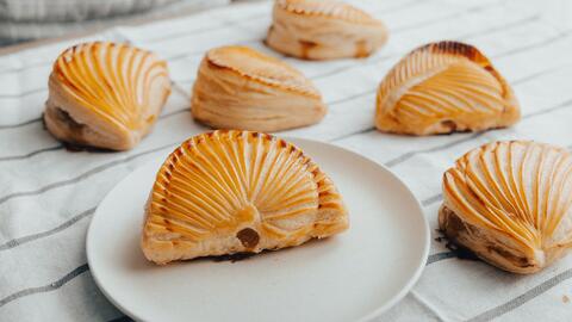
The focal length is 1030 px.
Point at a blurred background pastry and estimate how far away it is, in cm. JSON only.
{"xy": [445, 93], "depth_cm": 84.5}
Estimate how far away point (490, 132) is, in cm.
86.7
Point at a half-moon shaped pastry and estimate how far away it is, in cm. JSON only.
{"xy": [237, 199], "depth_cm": 68.8}
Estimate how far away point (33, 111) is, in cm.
90.9
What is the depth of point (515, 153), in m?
0.729
